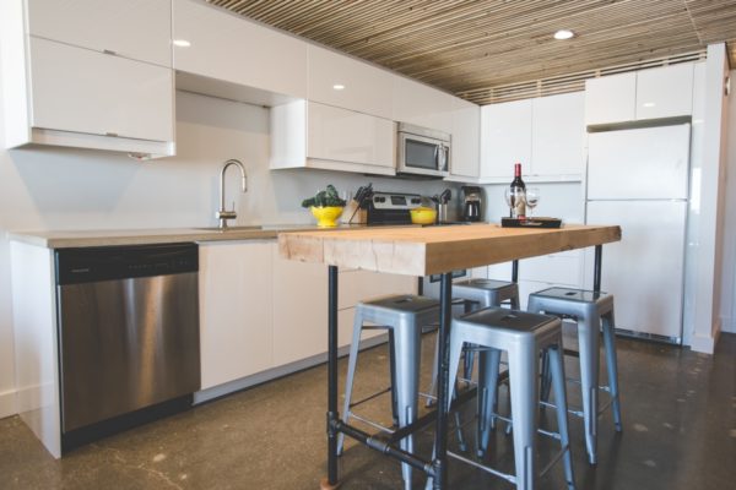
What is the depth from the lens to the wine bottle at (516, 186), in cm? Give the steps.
Opposite edges: (518, 162), (518, 218)
Physical span across the view ~ 26.0 cm
Span in pixels = 218 - 162 = 56 px
Focal length ~ 470 px
Distance = focal length * physical span / span in pixels = 470 * 26.0 / 56 = 218.2 cm
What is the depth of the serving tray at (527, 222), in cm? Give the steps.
Opposite edges: (500, 221), (562, 222)
Physical span across the view ~ 26.5 cm
Span in pixels = sqrt((562 - 500)**2 + (222 - 221)**2) = 62 px
Distance = focal length * physical span / span in pixels = 470 * 26.5 / 62 = 200.9 cm
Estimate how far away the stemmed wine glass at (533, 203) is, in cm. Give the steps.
Opposite edges: (533, 187), (533, 215)
Physical span across the view ~ 13.0 cm
Span in pixels = 215 - 187 = 28 px
Distance = focal length * physical span / span in pixels = 470 * 13.0 / 28 = 218.2 cm
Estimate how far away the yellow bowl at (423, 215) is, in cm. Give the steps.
Opposite edges: (410, 215), (436, 215)
Physical span across the view ~ 23.2 cm
Span in pixels = 436 - 410 = 26 px
Distance = focal length * physical span / span in pixels = 470 * 23.2 / 26 = 419.4 cm
